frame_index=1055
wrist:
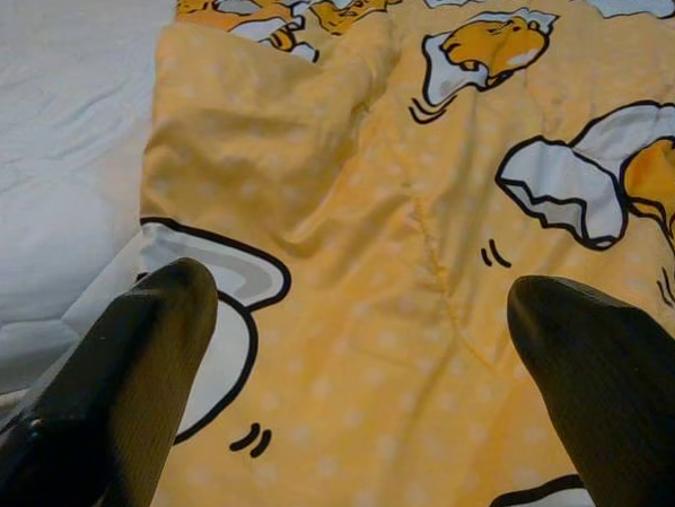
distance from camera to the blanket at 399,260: 13.2 inches
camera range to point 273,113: 13.7 inches
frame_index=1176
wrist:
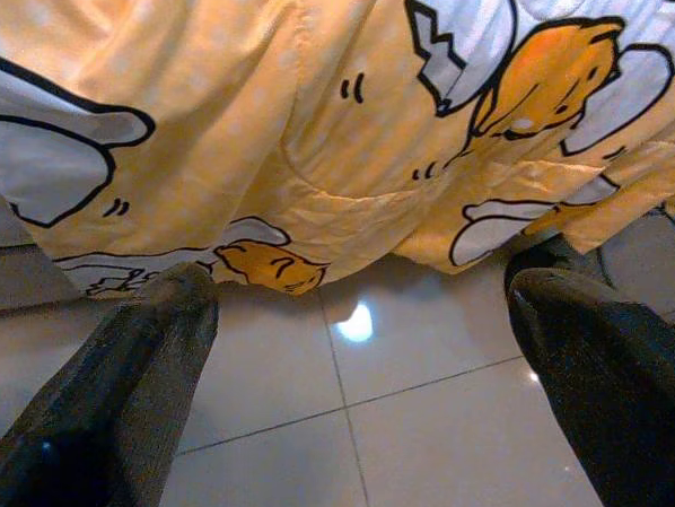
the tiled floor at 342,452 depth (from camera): 29.5 inches
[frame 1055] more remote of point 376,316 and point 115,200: point 115,200
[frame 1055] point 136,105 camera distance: 17.7 inches
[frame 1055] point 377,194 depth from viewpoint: 13.5 inches
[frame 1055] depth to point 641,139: 15.3 inches
